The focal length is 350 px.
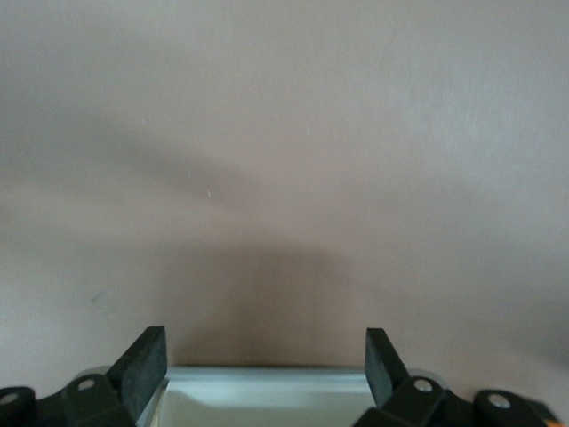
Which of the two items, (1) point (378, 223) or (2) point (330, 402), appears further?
(2) point (330, 402)

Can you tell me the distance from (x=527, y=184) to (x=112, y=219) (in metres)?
0.41

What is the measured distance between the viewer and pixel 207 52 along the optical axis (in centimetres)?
28.6

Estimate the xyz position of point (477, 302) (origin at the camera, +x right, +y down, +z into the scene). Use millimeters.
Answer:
(210, 94, 377)

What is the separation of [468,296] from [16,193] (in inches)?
18.60

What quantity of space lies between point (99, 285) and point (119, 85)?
0.21 meters

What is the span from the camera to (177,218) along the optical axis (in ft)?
1.11

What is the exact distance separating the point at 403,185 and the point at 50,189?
33.7 cm

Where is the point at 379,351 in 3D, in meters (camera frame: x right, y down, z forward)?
(0.035, 0.051, 0.129)

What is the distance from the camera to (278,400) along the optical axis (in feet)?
1.29

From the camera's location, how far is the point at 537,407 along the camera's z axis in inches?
16.47

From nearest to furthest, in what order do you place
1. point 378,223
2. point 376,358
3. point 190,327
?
1. point 376,358
2. point 378,223
3. point 190,327

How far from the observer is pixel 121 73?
291 millimetres

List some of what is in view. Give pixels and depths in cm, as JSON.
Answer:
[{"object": "drawer", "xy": [268, 378], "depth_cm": 39.5}]

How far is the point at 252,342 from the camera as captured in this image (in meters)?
0.39

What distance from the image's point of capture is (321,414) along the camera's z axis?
0.40 meters

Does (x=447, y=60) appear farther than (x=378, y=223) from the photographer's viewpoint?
No

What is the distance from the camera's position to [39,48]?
0.28 m
